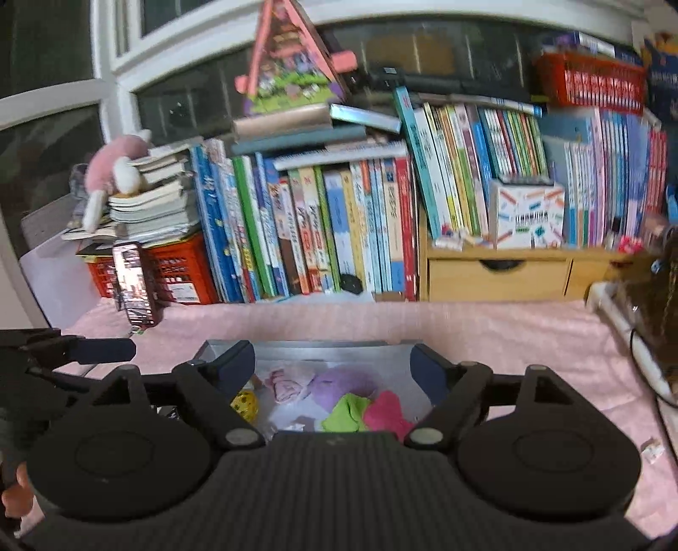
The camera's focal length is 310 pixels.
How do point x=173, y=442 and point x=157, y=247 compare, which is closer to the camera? Point x=173, y=442.
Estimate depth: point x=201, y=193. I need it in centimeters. 48.6 cm.
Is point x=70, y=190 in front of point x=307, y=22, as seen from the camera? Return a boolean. False
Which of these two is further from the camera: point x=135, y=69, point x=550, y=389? Point x=135, y=69.
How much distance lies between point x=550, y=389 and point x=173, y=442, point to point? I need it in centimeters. 9.7 cm.
